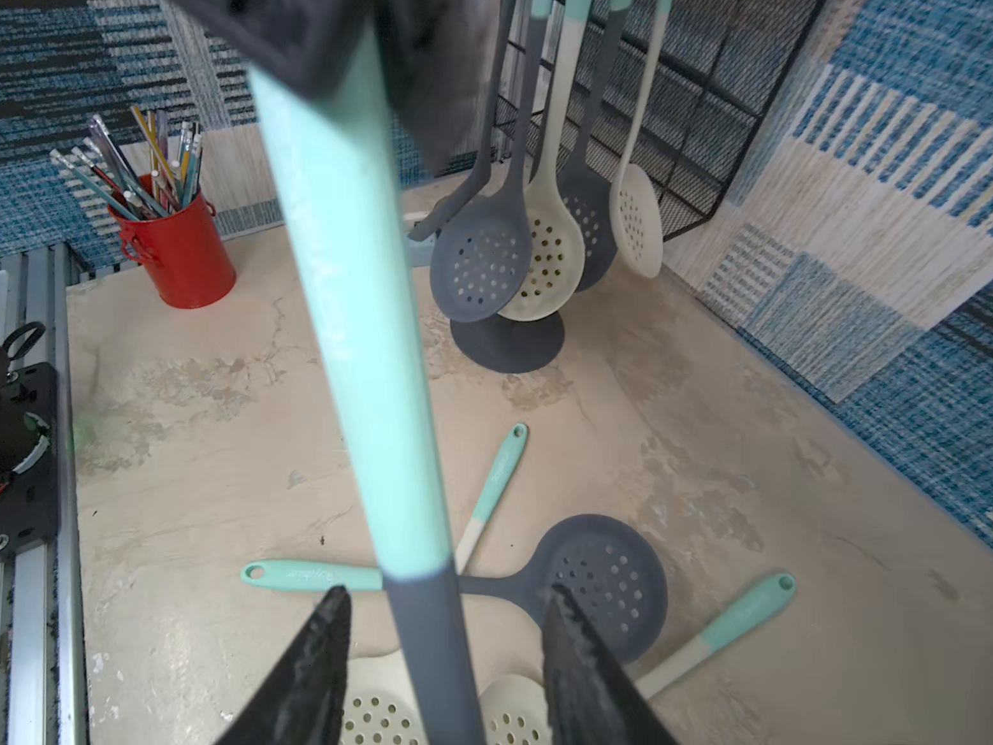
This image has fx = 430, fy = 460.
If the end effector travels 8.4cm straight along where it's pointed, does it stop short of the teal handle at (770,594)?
yes
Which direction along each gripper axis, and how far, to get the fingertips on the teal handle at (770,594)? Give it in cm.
right by 26.7 / down by 22.5 / forward by 18.4
